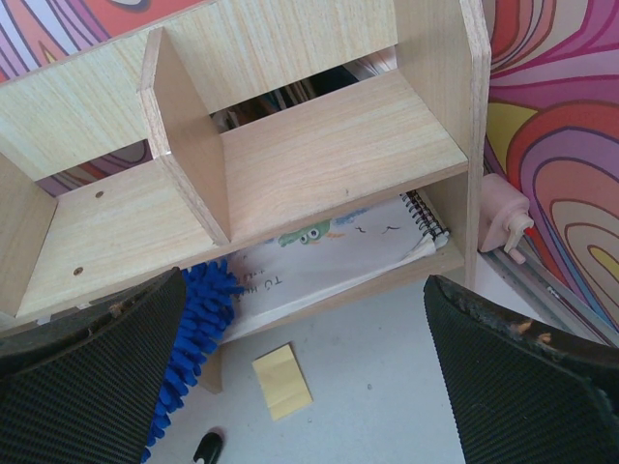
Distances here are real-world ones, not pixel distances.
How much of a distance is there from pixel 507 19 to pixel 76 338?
1.403 feet

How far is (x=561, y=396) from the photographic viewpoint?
7.0 cm

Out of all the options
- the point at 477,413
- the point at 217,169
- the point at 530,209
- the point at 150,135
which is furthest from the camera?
the point at 530,209

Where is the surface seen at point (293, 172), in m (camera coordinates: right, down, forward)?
(-0.012, -0.052, 0.310)

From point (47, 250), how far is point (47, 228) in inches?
1.23

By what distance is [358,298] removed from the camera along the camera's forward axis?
37.8 cm

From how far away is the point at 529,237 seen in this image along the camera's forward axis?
1.639 ft

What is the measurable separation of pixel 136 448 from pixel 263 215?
0.197 meters

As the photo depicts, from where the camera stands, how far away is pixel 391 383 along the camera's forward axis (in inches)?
16.97

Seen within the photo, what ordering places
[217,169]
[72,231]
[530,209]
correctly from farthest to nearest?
[530,209]
[72,231]
[217,169]

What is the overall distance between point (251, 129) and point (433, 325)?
0.928 ft

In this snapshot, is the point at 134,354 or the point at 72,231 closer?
the point at 134,354

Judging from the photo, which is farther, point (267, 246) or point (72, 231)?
point (267, 246)

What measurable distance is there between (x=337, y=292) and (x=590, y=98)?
27.3 cm

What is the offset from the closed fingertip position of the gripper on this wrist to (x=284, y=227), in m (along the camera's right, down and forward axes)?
(-0.016, -0.024, 0.133)

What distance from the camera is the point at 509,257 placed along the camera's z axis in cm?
49.6

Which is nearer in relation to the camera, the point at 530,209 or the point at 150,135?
the point at 150,135

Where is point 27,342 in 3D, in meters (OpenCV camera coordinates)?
(-0.056, 0.021, 0.076)

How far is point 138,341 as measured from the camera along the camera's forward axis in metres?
0.109

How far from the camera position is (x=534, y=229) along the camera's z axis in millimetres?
484

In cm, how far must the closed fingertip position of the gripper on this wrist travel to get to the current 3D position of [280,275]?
24.5

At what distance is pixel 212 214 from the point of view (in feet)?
0.847

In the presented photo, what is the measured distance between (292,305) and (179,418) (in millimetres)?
241

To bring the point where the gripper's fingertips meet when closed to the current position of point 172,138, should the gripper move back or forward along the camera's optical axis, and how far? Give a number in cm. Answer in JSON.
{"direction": "forward", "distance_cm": 7.9}

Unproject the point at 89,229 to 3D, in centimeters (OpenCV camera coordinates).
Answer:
(-19.8, -0.6, 34.4)

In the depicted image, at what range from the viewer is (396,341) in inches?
18.08

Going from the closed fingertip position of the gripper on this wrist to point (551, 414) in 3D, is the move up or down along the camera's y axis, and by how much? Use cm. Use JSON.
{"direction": "down", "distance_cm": 1.7}
